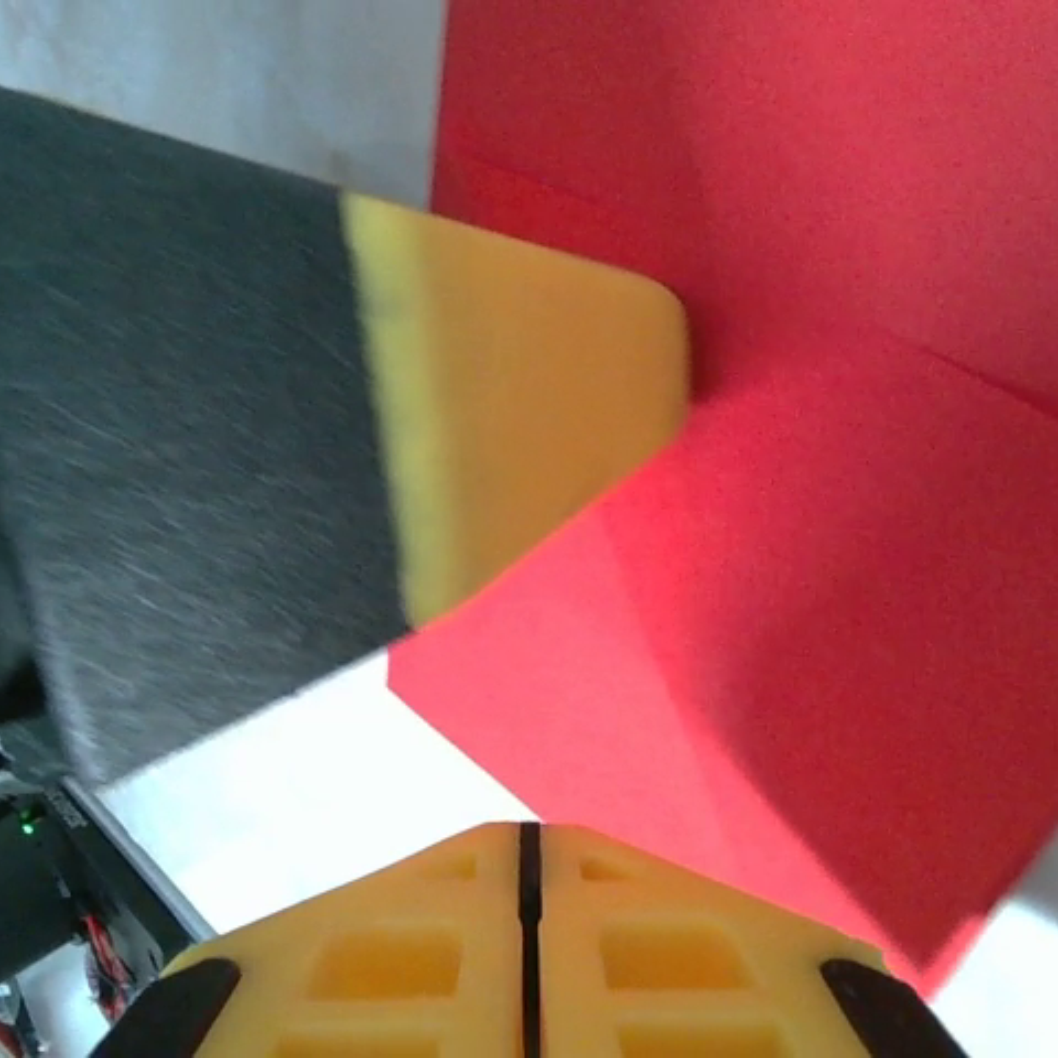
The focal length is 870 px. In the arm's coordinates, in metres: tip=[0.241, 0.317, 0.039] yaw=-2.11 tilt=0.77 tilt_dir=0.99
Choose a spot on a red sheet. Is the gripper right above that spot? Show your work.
Red sheet: at (834, 660)
Spot straight below the gripper: (690, 744)
Error right in the image ~ 0.016 m
Error up in the image ~ 0.019 m
Image right, in the arm's axes = (cos(yaw), sin(yaw)) = (cos(-2.11), sin(-2.11)) = (-0.513, -0.858)
Image up, in the arm's axes = (-sin(yaw), cos(yaw)) = (0.858, -0.513)
Move = error right * image right + error up * image up = 0.016 * (-0.513, -0.858) + 0.019 * (0.858, -0.513) = (0.008, -0.023) m
Target = tip + move = (0.241, 0.317) + (0.008, -0.023) = (0.249, 0.294) m
Distance to move = sqrt(0.008**2 + (-0.023)**2) = 0.024 m
Lined up (within 0.02 m)? 0.024 >= 0.02, so no
